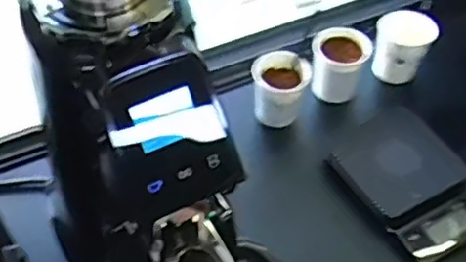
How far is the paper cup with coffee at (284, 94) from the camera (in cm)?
82.8
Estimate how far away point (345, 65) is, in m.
0.823
